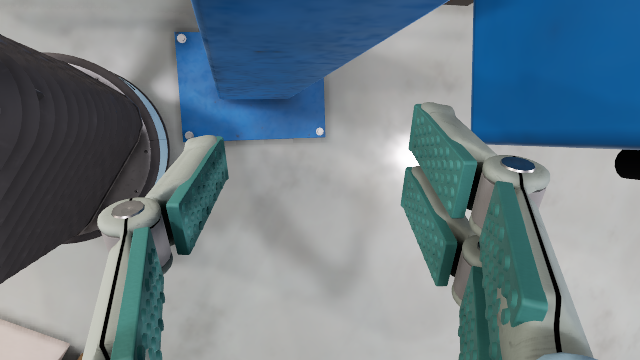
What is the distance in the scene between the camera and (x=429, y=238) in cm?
11.7

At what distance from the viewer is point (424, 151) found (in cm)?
12.1

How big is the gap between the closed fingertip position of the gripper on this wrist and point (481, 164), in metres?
0.06

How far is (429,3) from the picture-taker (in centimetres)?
35.3

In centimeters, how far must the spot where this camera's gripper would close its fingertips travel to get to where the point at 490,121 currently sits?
10.3

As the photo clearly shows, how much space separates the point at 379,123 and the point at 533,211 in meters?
1.37

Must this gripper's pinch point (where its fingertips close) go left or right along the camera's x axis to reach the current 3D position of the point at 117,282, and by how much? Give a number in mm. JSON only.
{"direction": "left", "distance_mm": 39}

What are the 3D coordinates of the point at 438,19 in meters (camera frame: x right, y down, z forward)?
(0.462, -0.626, 1.416)

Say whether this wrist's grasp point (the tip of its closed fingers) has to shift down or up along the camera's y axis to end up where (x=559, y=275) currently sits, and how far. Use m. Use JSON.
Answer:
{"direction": "down", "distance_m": 0.018}

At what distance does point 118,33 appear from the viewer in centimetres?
116.0

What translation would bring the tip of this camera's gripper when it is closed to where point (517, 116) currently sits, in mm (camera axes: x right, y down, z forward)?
(90, -27, 33)

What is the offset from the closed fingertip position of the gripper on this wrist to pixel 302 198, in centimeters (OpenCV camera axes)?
(-6.5, 7.1, 124.0)

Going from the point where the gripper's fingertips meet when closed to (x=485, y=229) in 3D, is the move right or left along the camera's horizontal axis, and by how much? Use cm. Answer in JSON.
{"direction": "right", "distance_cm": 4.1}

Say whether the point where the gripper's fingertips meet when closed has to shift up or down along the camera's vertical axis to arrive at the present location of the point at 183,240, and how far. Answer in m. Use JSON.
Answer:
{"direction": "down", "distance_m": 0.019}

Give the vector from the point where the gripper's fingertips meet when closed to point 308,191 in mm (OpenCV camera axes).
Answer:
(-42, 45, 1242)

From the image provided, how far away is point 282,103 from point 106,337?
1.27 m

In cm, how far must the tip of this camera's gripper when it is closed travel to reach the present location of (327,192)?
126.2

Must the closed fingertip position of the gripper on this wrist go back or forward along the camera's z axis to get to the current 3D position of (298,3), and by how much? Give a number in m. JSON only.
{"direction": "forward", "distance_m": 0.211}

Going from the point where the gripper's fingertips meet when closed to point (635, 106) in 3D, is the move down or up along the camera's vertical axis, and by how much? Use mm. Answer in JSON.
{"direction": "up", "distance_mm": 22}

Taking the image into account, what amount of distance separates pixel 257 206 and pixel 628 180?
1.77 metres
